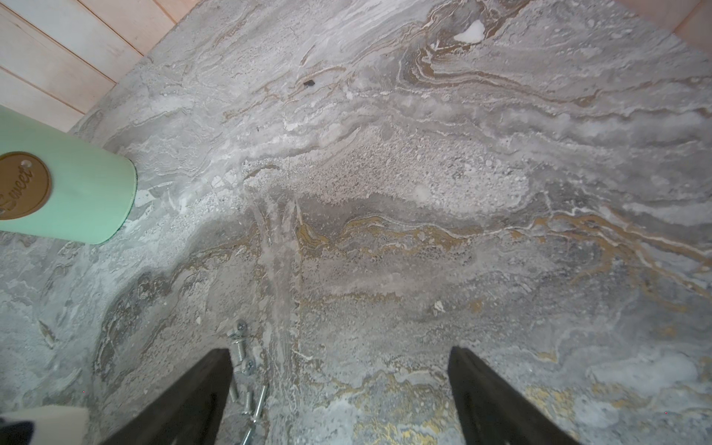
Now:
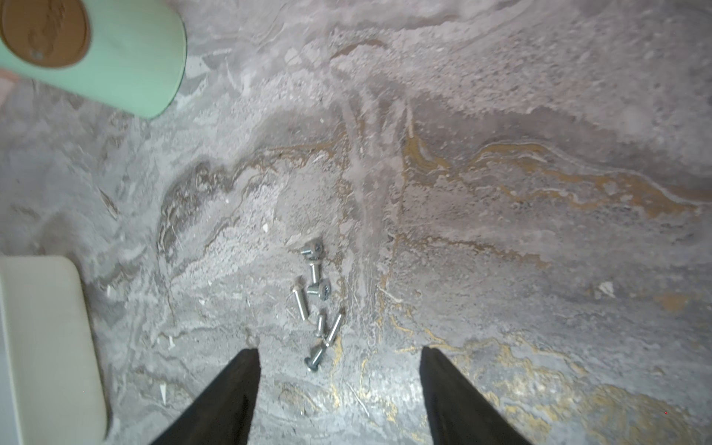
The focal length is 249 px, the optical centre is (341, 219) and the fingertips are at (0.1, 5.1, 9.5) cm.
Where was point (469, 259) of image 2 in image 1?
[352, 307]
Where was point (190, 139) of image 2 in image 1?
[134, 255]
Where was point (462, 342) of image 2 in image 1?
[361, 381]
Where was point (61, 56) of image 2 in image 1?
[21, 209]
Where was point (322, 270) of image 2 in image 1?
[246, 347]
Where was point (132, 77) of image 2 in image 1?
[84, 214]
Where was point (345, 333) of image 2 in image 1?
[271, 404]
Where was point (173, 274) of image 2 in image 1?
[107, 393]
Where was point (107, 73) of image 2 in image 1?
[63, 216]
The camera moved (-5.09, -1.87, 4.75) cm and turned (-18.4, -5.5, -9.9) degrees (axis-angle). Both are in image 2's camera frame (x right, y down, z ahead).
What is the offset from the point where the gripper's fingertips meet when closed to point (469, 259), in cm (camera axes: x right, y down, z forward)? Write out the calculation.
In image 1: (352, 307)
Lens distortion: small
With the camera's turn undone = (352, 307) rotated by (18.4, 5.5, 9.9) degrees = (367, 227)
Parallax in x = 367 - 469 = -102 px
Pixels from centre = 367 - 341 = 26 px
Depth = (focal length * move right - pixels from centre * move ahead) / parallax = (249 * (-5.09) - 26 * 4.75) / (-102) = (-1267.41 - 123.5) / (-102) = -1390.91 / (-102) = 13.6 cm
Right of the camera ~ 7.0 cm
Down from the camera ~ 2.0 cm
Offset = (right, down, depth) - fingertips = (7.0, 2.0, 13.6) - (0.1, 5.1, 9.5) = (6.9, -3.1, 4.1) cm
Between the fingers? no
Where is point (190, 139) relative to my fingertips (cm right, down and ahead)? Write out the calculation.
In image 1: (134, 255)
Lens distortion: small
With the camera's turn undone = (134, 255) rotated by (18.4, 5.5, 9.9) degrees = (171, 142)
Parallax in x = 171 - 190 = -19 px
Pixels from centre = 171 - 341 = -170 px
Depth = (focal length * move right - pixels from centre * move ahead) / parallax = (249 * (-5.09) - (-170) * 4.75) / (-19) = (-1267.41 - (-807.5)) / (-19) = -459.91 / (-19) = 24.2 cm
Right of the camera ~ -14.7 cm
Down from the camera ~ -7.3 cm
Offset = (right, down, depth) - fingertips = (-14.7, -7.3, 24.2) - (0.1, 5.1, 9.5) = (-14.8, -12.4, 14.7) cm
Between the fingers? no
